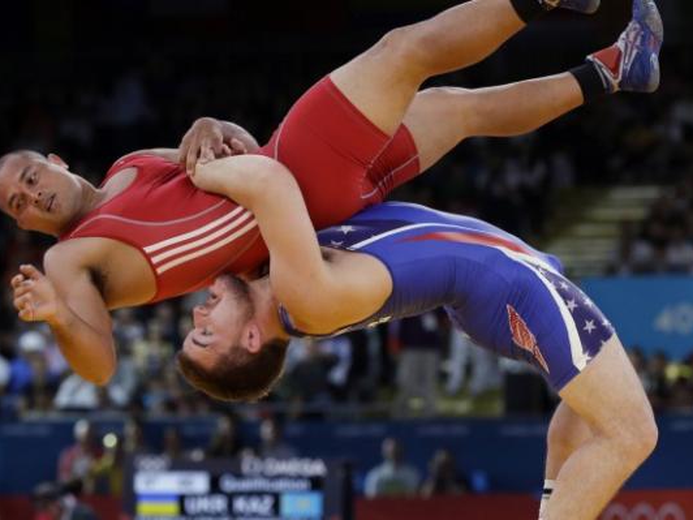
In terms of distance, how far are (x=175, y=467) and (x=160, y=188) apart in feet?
15.2

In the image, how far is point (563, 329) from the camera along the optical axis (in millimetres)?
5090

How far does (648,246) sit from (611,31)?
4.06 metres

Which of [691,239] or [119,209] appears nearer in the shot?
[119,209]

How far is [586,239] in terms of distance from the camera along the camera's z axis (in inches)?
690

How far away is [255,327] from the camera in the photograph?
512 centimetres

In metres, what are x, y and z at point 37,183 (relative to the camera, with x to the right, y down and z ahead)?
(-1.00, -0.25, 5.50)

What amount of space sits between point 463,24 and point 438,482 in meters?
6.87

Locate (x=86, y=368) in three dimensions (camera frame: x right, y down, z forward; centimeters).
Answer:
(-81, 34, 528)

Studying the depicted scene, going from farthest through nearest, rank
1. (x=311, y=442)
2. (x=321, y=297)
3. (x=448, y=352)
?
1. (x=448, y=352)
2. (x=311, y=442)
3. (x=321, y=297)

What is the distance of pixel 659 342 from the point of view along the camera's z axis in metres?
13.6

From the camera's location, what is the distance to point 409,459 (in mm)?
12102

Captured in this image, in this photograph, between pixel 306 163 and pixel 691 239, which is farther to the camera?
pixel 691 239

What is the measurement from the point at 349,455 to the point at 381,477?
0.35 m

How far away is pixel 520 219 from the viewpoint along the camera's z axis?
16.2 meters

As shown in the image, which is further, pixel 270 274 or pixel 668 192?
pixel 668 192

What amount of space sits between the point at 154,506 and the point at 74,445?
8.38ft

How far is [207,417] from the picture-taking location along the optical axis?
12414 millimetres

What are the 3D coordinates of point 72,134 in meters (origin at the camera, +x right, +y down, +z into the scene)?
(-3.08, -1.40, 19.06)

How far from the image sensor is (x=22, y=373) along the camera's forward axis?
14.0 meters

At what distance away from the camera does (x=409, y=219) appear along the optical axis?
5.32 meters

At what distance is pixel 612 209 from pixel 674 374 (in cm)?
471

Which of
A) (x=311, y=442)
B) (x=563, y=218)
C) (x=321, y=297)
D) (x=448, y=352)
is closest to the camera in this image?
(x=321, y=297)
